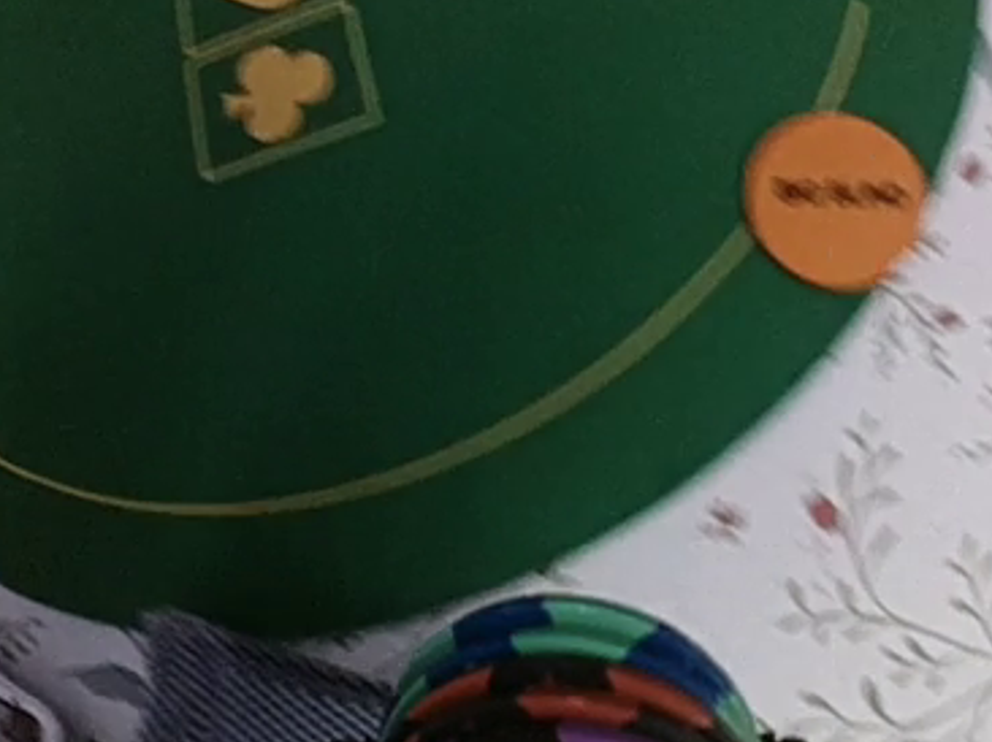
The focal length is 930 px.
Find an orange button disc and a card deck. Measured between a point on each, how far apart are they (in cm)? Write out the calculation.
Orange button disc: at (833, 199), depth: about 23.4 cm
Card deck: at (231, 724), depth: about 19.5 cm
Offset across the image: about 19.7 cm
Depth offset = 23.4 - 19.5 = 3.9 cm
Distance = sqrt(offset across the image^2 + depth offset^2) = sqrt(19.7^2 + 3.9^2) = 20.1 cm
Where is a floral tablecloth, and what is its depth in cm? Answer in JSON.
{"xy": [979, 491], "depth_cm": 22.0}
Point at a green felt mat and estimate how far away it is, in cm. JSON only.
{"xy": [521, 28], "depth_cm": 25.8}
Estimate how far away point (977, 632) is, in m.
0.21
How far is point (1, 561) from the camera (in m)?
0.24
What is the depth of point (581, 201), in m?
0.24
